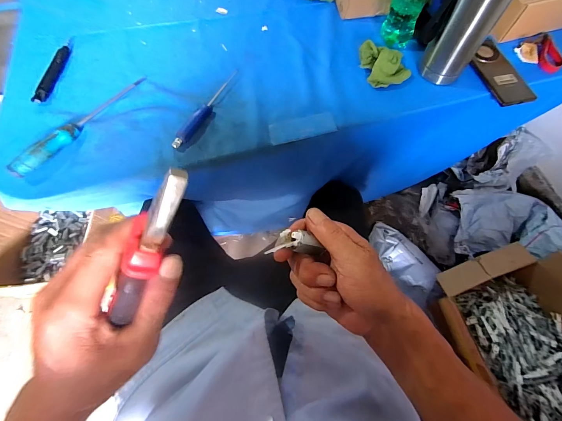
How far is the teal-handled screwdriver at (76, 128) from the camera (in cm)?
48.2
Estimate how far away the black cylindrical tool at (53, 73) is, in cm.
54.5
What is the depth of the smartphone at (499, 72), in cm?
55.6
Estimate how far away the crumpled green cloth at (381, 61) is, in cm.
54.7
